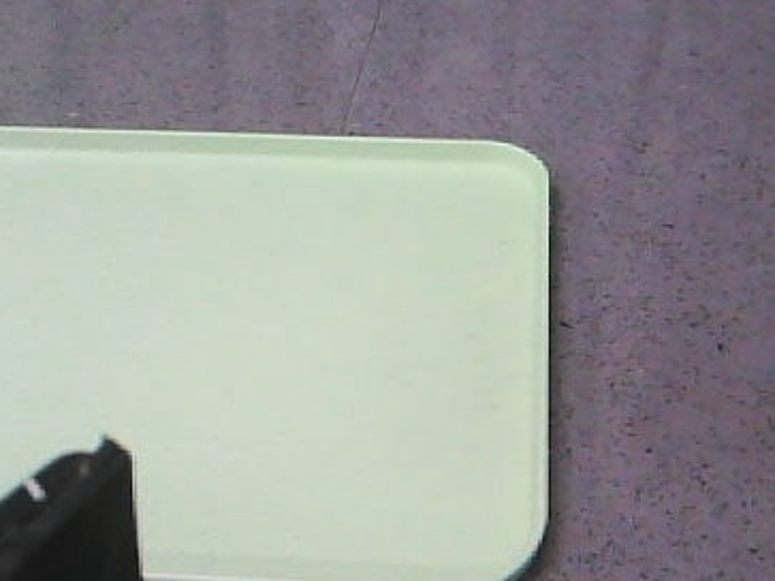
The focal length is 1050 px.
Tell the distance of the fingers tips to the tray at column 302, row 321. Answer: approx 0.335m
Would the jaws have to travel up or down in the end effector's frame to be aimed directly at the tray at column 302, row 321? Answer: down
